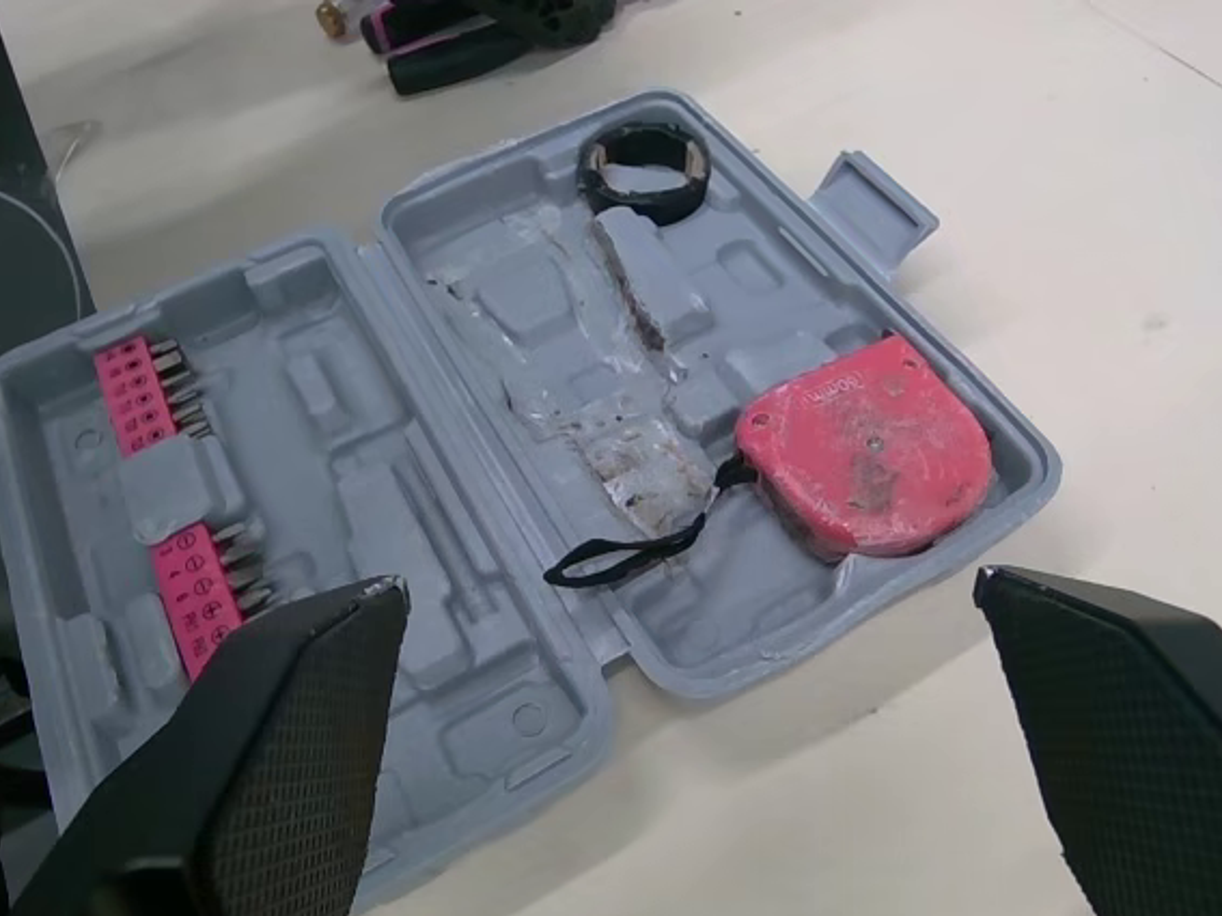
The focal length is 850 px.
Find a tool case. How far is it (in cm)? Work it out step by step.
Pixel: (427, 397)
Edge pixels: (33, 695), (922, 319)
Apparent span = √((922 - 33)² + (695 - 319)²) = 965 px
Actual span ≈ 25.0 cm
Depth = focal length · actual span / apparent span = 850 · 25.0 / 965 = 22.0 cm
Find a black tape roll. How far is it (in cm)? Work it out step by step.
Pixel: (667, 145)
Edge pixels: (580, 157), (707, 183)
Apparent span = √((707 - 580)² + (183 - 157)²) = 130 px
Actual span ≈ 4.4 cm
Depth = focal length · actual span / apparent span = 850 · 4.4 / 130 = 28.8 cm
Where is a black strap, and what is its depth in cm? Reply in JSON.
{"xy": [733, 473], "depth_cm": 22.4}
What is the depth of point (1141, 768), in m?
0.071
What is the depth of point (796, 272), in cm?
26.7
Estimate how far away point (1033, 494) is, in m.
0.210
